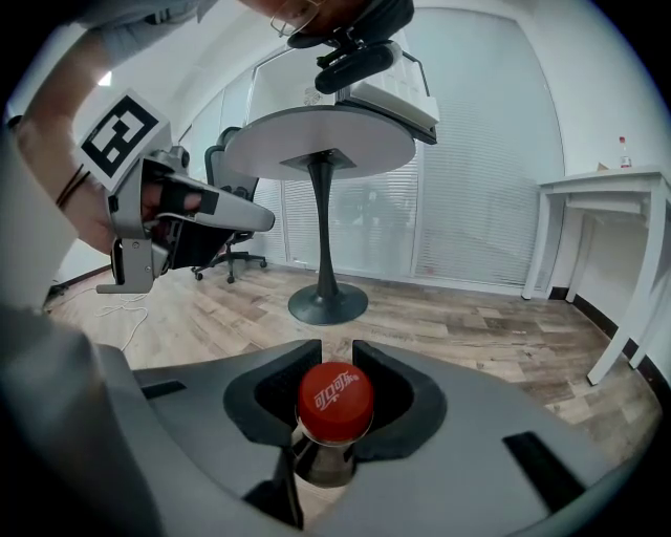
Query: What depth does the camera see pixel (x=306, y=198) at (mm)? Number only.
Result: 1110
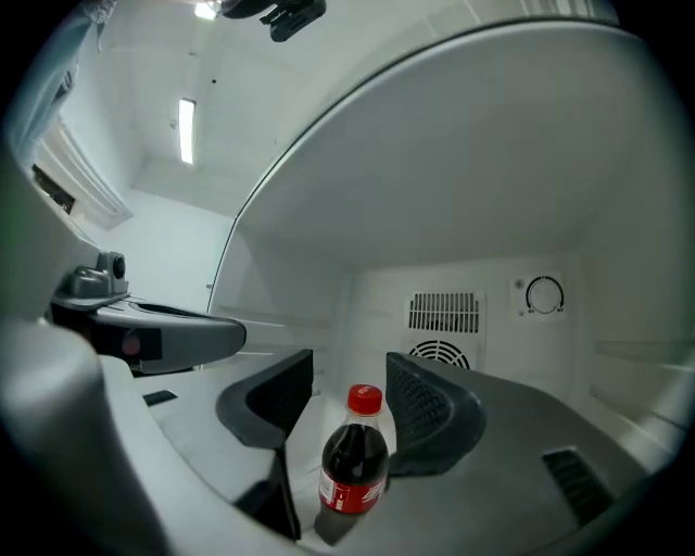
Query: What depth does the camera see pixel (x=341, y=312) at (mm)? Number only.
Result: 274
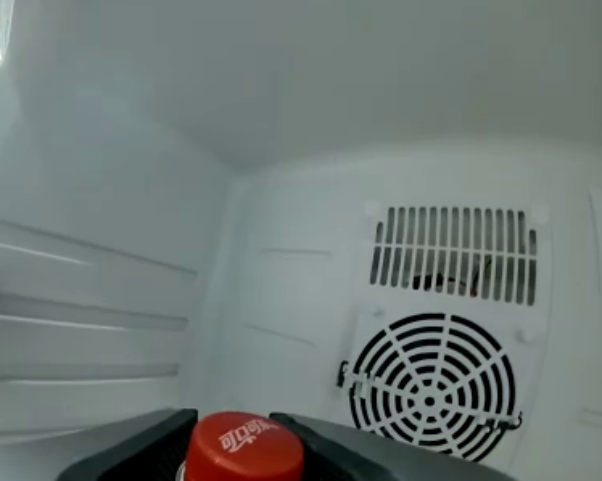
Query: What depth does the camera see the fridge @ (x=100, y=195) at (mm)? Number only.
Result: 134
